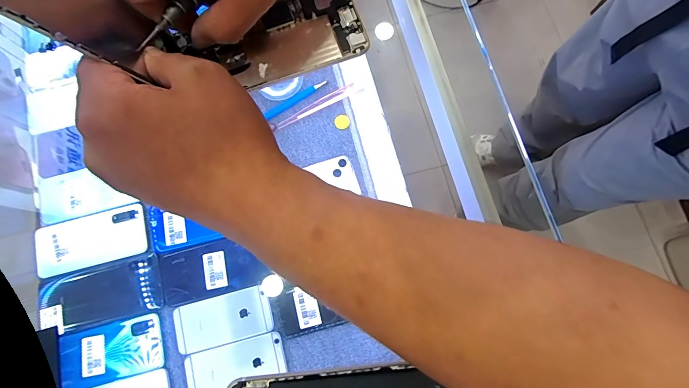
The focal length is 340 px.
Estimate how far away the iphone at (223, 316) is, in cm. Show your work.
Edge pixels: (175, 332), (270, 306)
True span across the view ≈ 13.9 cm
Span in pixels = √((270 - 175)² + (332 - 306)²) = 98 px
Depth = focal length · true span / span in pixels = 340 · 13.9 / 98 = 48.2 cm
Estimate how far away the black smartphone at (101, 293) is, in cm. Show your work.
Edge pixels: (38, 311), (160, 280)
True span across the view ≈ 18.0 cm
Span in pixels = √((160 - 38)² + (311 - 280)²) = 126 px
Depth = focal length · true span / span in pixels = 340 · 18.0 / 126 = 48.6 cm
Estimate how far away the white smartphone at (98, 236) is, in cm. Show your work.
Edge pixels: (35, 255), (145, 227)
True span across the view ≈ 16.9 cm
Span in pixels = √((145 - 35)² + (255 - 227)²) = 114 px
Depth = focal length · true span / span in pixels = 340 · 16.9 / 114 = 50.4 cm
